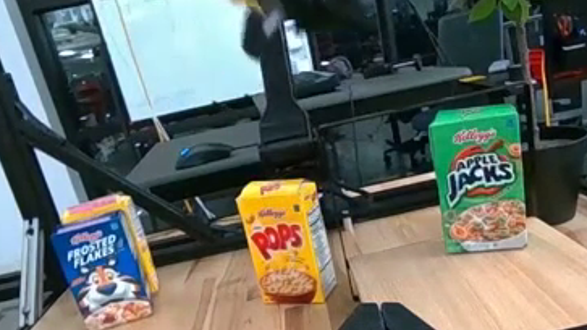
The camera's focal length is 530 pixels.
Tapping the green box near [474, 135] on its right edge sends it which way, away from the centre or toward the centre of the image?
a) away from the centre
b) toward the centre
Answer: b
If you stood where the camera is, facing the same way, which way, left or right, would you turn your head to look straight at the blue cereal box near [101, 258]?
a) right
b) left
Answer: b
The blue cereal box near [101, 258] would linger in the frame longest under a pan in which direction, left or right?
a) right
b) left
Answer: b
